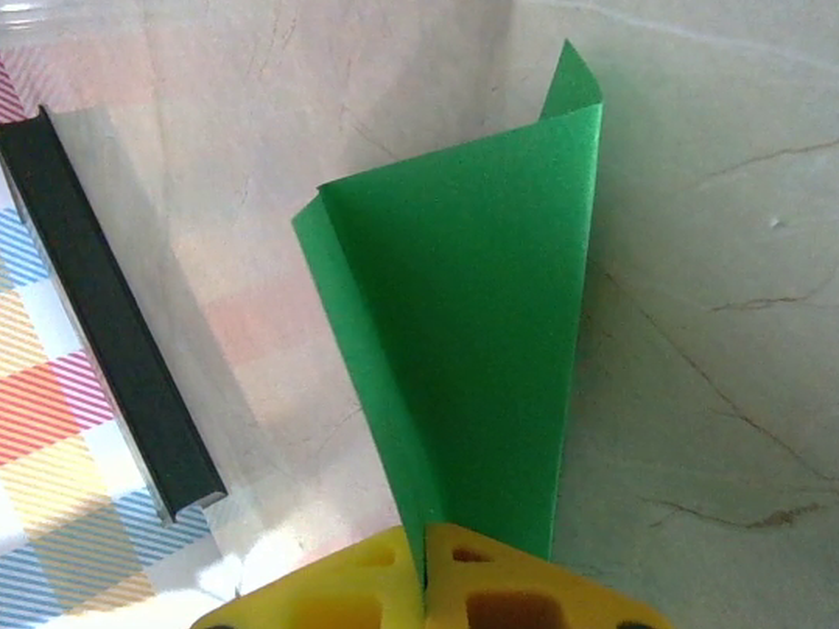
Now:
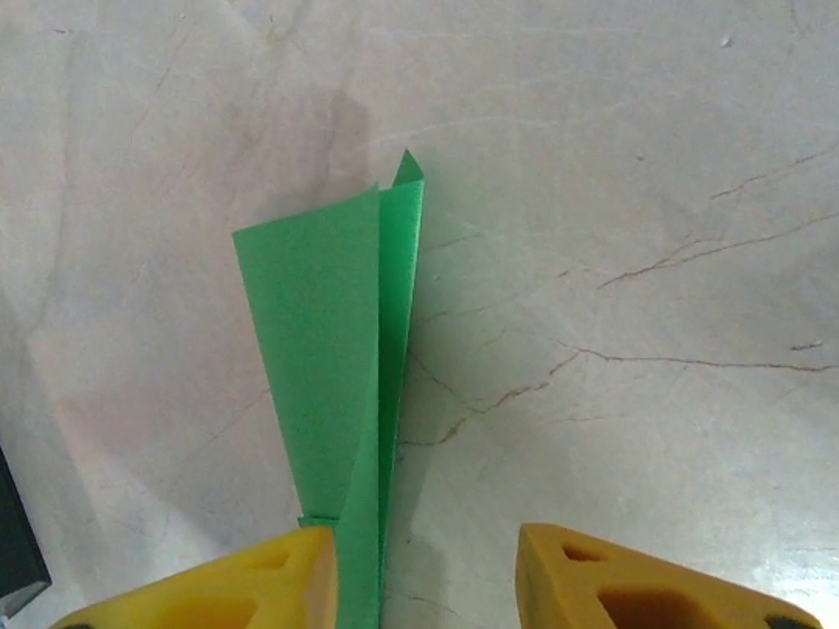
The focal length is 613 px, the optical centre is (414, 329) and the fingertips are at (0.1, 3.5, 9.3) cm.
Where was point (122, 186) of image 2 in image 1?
[209, 72]
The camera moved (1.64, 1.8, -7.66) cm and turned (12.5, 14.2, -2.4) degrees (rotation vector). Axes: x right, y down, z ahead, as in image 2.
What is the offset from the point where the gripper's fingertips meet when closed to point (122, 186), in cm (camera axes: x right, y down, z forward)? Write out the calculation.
Same point in image 1: (209, 72)
Lens distortion: small
Corrected for the turn = (209, 72) rotated by (-12.5, -14.2, 2.4) degrees = (52, 187)
Disparity in x = 52 - 122 = -70 px
Pixels from centre = 52 - 414 = -362 px
Depth = (focal length * move right - pixels from centre * move ahead) / disparity = (613 * 1.64 - (-362) * (-7.66)) / (-70) = (1005.32 - 2772.92) / (-70) = -1767.6 / (-70) = 25.3 cm
Right of the camera ≈ -12.2 cm
Down from the camera ≈ -5.9 cm
From the fingertips = (right, down, depth) - fingertips = (-12.2, -5.9, 25.3) - (0.1, 3.5, 9.3) = (-12.3, -9.4, 16.0) cm
Between the fingers? no
